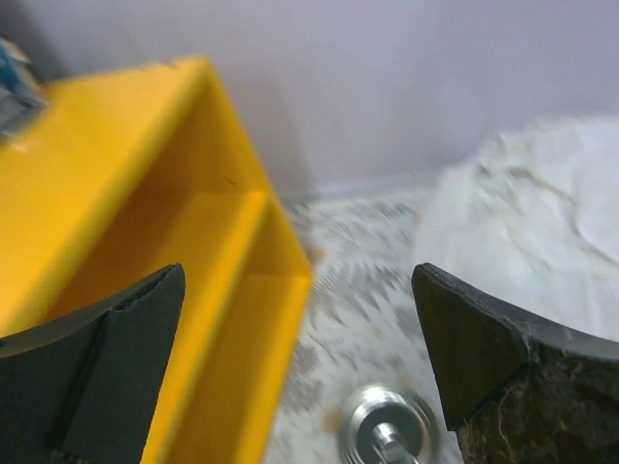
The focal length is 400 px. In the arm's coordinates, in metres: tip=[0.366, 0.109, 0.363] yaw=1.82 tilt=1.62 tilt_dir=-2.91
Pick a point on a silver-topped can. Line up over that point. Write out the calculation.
Silver-topped can: pixel (385, 428)
Spot straight below the gripper: (393, 445)
Gap right in the picture ≈ -0.005 m
Gap up in the picture ≈ 0.013 m
Picture right, in the arm's axes = (cos(yaw), sin(yaw)) = (cos(1.82), sin(1.82)) = (-0.247, 0.969)
Picture up, in the arm's axes = (-sin(yaw), cos(yaw)) = (-0.969, -0.247)
Move = gap right × picture right + gap up × picture up = -0.005 × (-0.247, 0.969) + 0.013 × (-0.969, -0.247) = (-0.011, -0.008) m
Target = tip + move = (0.366, 0.109) + (-0.011, -0.008) = (0.355, 0.101) m
Length of the move = √((-0.011)² + (-0.008)²) = 0.014 m
Lined up to begin with (within 0.02 m)? 0.014 < 0.02, so yes
